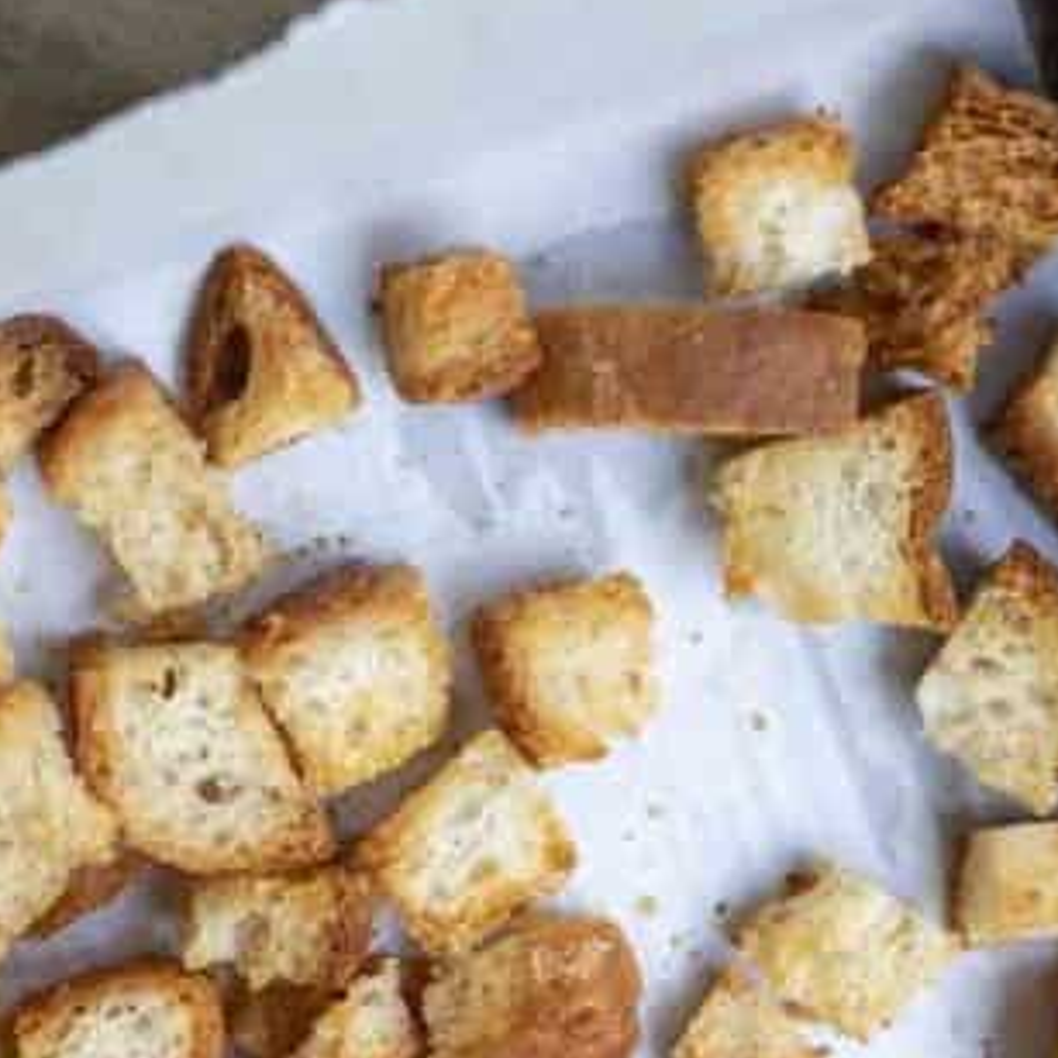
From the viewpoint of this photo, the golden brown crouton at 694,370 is 0.707 m away.
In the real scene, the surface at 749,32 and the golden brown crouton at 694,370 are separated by 0.038 m, point to point.
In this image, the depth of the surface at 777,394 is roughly 0.706 m.
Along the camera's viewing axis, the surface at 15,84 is 0.724 m out.
